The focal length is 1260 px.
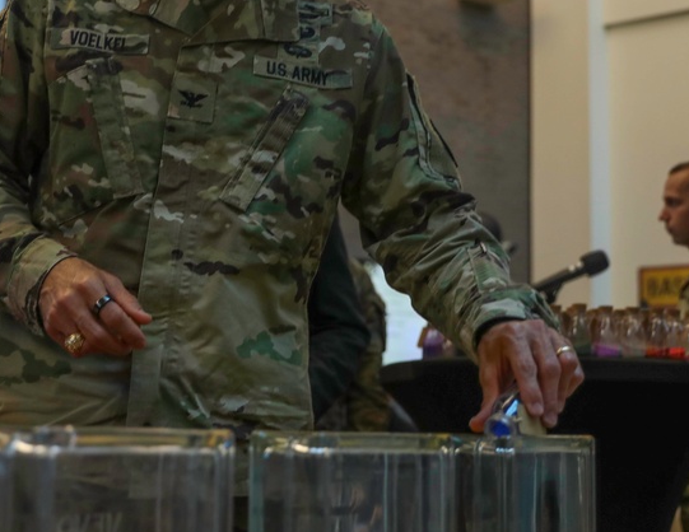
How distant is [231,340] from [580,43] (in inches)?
332

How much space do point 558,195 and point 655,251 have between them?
830 millimetres

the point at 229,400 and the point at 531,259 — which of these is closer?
the point at 229,400

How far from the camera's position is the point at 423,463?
0.95 meters

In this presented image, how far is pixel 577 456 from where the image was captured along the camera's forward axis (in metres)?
1.15

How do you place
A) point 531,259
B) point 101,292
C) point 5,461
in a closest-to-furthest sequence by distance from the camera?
point 5,461 < point 101,292 < point 531,259

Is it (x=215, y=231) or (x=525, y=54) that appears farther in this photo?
(x=525, y=54)

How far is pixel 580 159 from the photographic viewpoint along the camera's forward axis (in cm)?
938

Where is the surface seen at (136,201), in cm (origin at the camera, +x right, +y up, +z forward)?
(-23, 7, 137)

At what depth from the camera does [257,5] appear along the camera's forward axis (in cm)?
146

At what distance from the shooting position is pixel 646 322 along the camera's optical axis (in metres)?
2.68

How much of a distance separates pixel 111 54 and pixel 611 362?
45.0 inches

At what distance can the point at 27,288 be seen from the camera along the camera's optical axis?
1.18 metres

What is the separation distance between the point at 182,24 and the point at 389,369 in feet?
4.09

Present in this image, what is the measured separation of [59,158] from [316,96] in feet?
1.00

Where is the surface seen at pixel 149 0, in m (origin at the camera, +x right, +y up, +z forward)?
(-0.23, 0.31, 1.44)

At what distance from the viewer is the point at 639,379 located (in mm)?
2217

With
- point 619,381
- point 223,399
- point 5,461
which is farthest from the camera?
point 619,381

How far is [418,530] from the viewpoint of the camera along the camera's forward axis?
95 cm

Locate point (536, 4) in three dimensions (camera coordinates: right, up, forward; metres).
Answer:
(1.48, 2.02, 9.76)

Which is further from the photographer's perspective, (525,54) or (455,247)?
(525,54)

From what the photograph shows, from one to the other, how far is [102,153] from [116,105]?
6 cm

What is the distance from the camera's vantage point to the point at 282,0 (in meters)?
1.48
